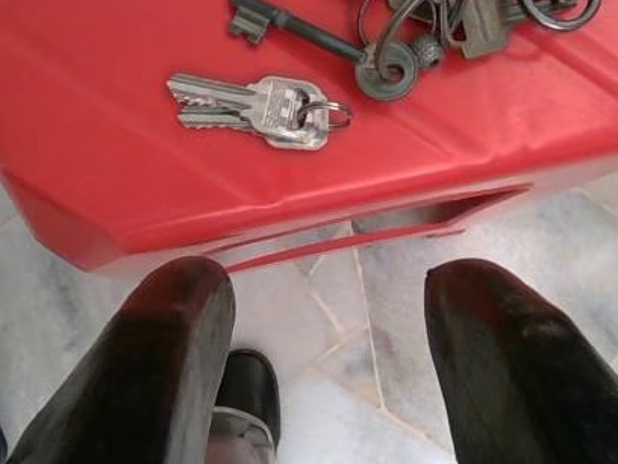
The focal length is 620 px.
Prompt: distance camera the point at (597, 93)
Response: It's 20.8 cm away.

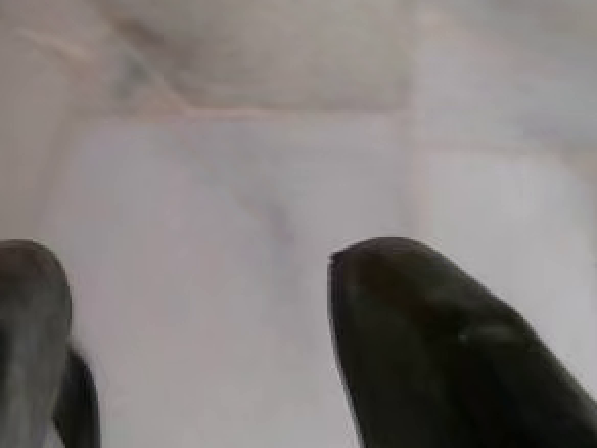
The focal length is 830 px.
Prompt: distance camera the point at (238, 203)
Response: It's 66.4 cm away.

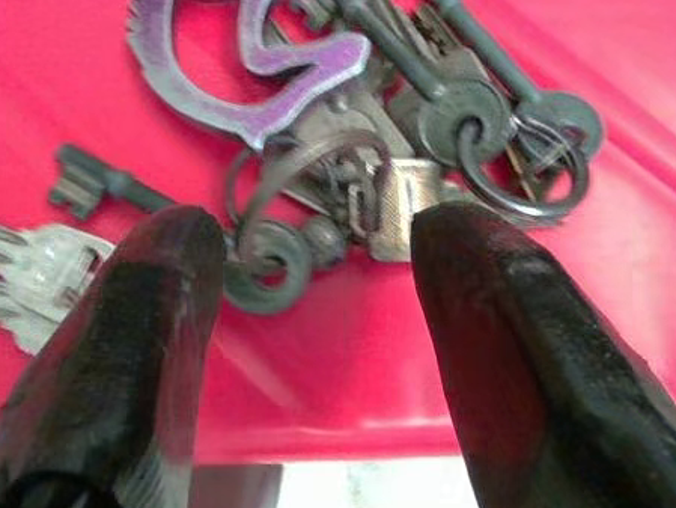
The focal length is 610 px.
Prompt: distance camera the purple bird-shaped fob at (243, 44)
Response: It's 13.6 cm away.

